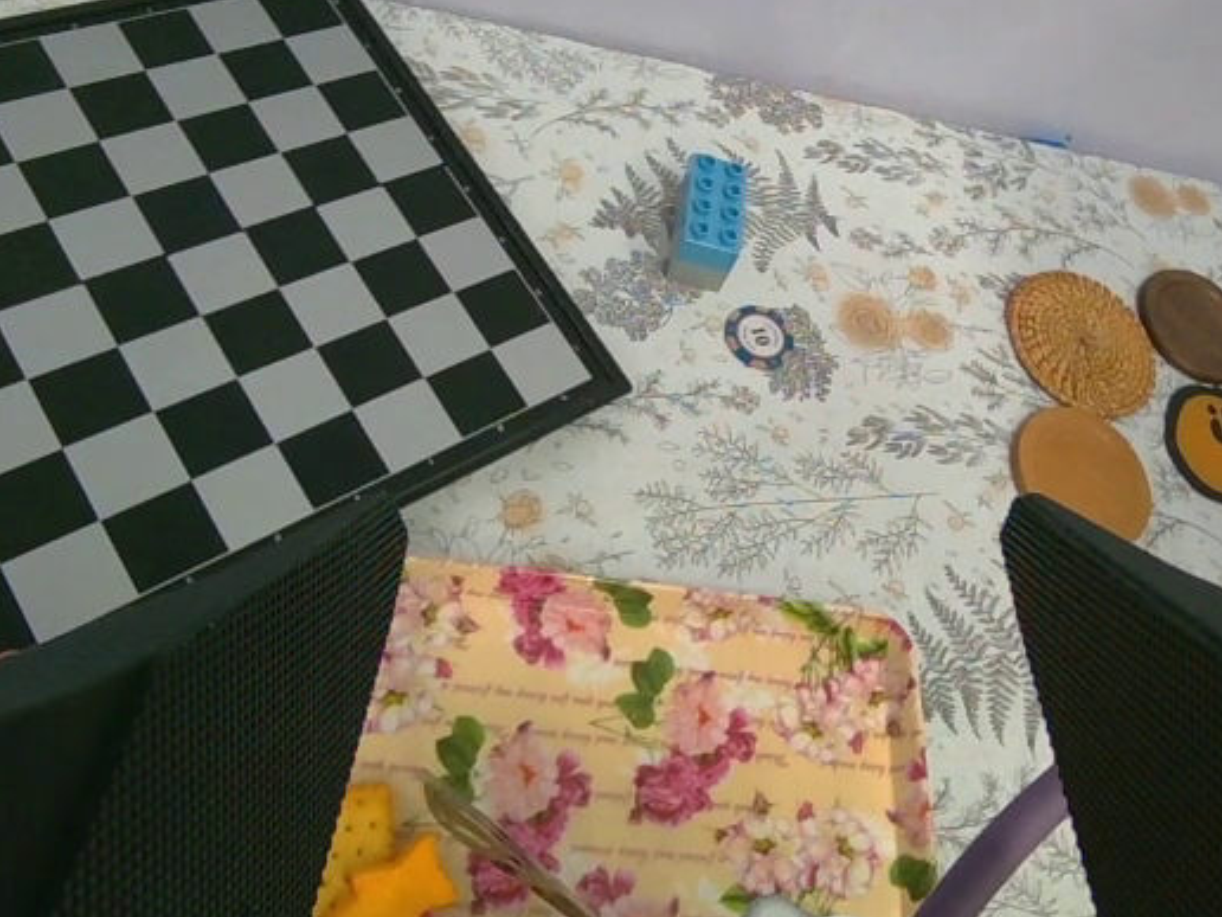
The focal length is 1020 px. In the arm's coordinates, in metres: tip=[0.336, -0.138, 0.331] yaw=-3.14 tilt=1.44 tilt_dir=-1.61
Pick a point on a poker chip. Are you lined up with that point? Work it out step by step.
Poker chip: at (756, 330)
Spot straight below the gripper: (461, 818)
Gap right in the picture ≈ 0.127 m
Gap up in the picture ≈ 0.262 m
Picture right, in the arm's axes = (cos(yaw), sin(yaw)) = (cos(-3.14), sin(-3.14)) = (-1.000, -0.002)
Picture up, in the arm's axes = (-sin(yaw), cos(yaw)) = (0.002, -1.000)
Move = gap right × picture right + gap up × picture up = 0.127 × (-1.000, -0.002) + 0.262 × (0.002, -1.000) = (-0.126, -0.262) m
Goal = tip + move = (0.336, -0.138) + (-0.126, -0.262) = (0.210, -0.400) m
Distance to move = √((-0.126)² + (-0.262)²) = 0.291 m
Lined up (within 0.02 m)? 0.291 ≥ 0.02, so no
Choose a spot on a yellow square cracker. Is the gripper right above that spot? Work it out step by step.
Yellow square cracker: at (365, 828)
Spot straight below the gripper: (461, 818)
Gap right in the picture ≈ -0.035 m
Gap up in the picture ≈ -0.006 m
Picture right, in the arm's axes = (cos(yaw), sin(yaw)) = (cos(-3.14), sin(-3.14)) = (-1.000, -0.002)
Picture up, in the arm's axes = (-sin(yaw), cos(yaw)) = (0.002, -1.000)
Move = gap right × picture right + gap up × picture up = -0.035 × (-1.000, -0.002) + (-0.006) × (0.002, -1.000) = (0.035, 0.006) m
Goal = tip + move = (0.336, -0.138) + (0.035, 0.006) = (0.371, -0.132) m
Distance to move = √(0.035² + 0.006²) = 0.036 m
Lined up (within 0.02 m)? 0.036 ≥ 0.02, so no
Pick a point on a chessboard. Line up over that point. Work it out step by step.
Chessboard: at (143, 302)
Spot straight below the gripper: (461, 818)
Gap right in the picture ≈ -0.168 m
Gap up in the picture ≈ 0.200 m
Picture right, in the arm's axes = (cos(yaw), sin(yaw)) = (cos(-3.14), sin(-3.14)) = (-1.000, -0.002)
Picture up, in the arm's axes = (-sin(yaw), cos(yaw)) = (0.002, -1.000)
Move = gap right × picture right + gap up × picture up = -0.168 × (-1.000, -0.002) + 0.200 × (0.002, -1.000) = (0.168, -0.200) m
Goal = tip + move = (0.336, -0.138) + (0.168, -0.200) = (0.504, -0.338) m
Distance to move = √(0.168² + (-0.200)²) = 0.261 m
Lined up to begin with (within 0.02 m)? 0.261 ≥ 0.02, so no
